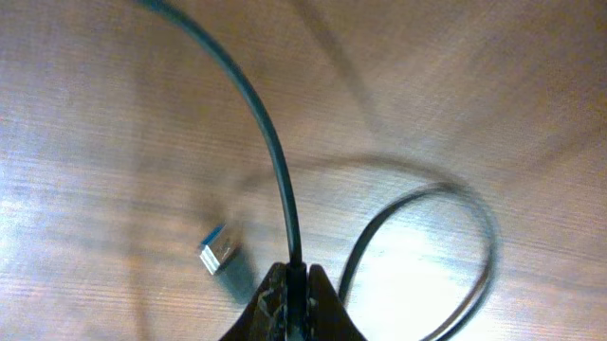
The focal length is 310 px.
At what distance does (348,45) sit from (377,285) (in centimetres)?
11.7

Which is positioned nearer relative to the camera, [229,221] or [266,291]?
[266,291]

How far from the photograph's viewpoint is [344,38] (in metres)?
0.12

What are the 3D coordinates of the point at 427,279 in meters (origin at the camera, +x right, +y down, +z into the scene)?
(0.066, 0.058, 0.164)

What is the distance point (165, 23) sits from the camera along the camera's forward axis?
0.10 meters

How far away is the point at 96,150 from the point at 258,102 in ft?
0.21

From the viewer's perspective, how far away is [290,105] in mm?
121

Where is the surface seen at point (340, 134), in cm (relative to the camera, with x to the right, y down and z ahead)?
(1.5, -1.5, 12.8)

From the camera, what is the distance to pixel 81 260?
12.6 cm

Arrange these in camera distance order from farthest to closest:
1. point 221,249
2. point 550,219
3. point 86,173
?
point 550,219 > point 221,249 > point 86,173

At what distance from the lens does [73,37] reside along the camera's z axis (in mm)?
101

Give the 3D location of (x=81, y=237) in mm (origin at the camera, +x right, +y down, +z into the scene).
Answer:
(-90, 27, 123)

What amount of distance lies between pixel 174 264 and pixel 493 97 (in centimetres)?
15.9

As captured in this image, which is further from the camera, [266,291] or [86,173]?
[86,173]

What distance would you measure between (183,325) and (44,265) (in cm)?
6.4

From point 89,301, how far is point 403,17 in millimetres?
177

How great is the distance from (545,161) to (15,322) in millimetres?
254

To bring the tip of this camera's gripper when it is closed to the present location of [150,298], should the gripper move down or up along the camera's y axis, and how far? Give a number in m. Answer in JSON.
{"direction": "down", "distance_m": 0.024}

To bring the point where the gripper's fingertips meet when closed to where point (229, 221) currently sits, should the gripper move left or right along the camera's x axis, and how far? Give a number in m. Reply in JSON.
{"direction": "left", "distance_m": 0.031}

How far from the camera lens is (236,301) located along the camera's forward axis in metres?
0.15

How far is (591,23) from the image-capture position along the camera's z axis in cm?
13.2

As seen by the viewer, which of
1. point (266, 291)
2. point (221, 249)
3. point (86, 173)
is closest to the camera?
point (266, 291)

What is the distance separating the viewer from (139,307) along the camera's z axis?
139 millimetres

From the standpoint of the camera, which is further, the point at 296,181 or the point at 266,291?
the point at 296,181

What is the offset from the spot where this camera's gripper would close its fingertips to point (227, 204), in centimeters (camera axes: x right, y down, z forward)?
(-3.1, -2.0, 3.4)

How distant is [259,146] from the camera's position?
124 millimetres

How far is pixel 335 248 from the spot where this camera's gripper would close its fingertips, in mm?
54
